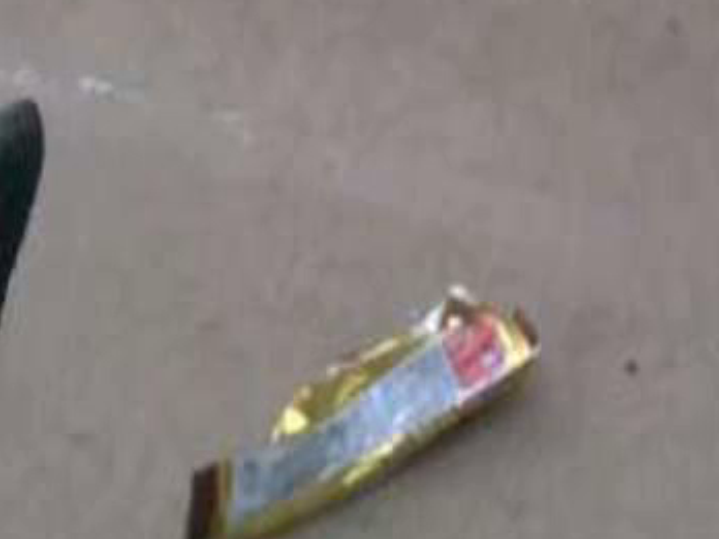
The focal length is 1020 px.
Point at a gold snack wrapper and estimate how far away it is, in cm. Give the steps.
Location: (366, 422)
Opposite edges: (186, 534), (519, 312)
Span in the image = √((519 - 186)² + (534 - 312)²) = 400 px
Real span ≈ 19.2 cm
Distance from the camera = focal length × real span / span in the image = 1020 × 19.2 / 400 = 49.0 cm
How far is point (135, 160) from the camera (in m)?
0.69
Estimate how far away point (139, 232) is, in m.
0.64
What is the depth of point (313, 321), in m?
0.59
